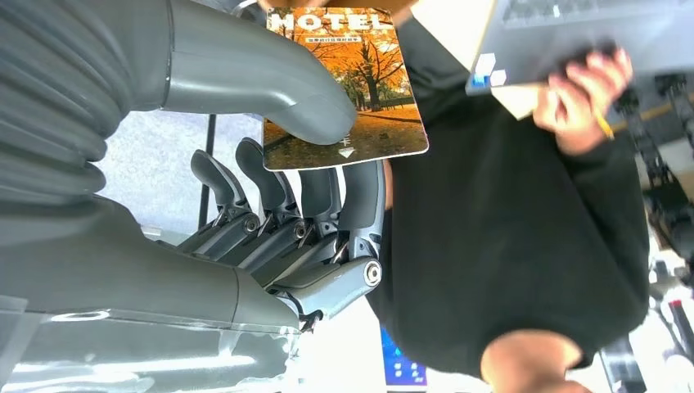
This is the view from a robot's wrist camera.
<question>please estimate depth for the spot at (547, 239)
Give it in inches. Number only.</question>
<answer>17.9</answer>
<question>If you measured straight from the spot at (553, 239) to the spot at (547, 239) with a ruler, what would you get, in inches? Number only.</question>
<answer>0.3</answer>
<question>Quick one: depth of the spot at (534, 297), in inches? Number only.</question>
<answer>17.6</answer>
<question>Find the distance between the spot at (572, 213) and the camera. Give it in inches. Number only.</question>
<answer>18.1</answer>
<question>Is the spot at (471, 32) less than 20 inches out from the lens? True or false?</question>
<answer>true</answer>
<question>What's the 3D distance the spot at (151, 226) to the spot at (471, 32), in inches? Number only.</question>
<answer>103.2</answer>
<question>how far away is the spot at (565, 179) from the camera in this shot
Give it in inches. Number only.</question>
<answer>18.7</answer>
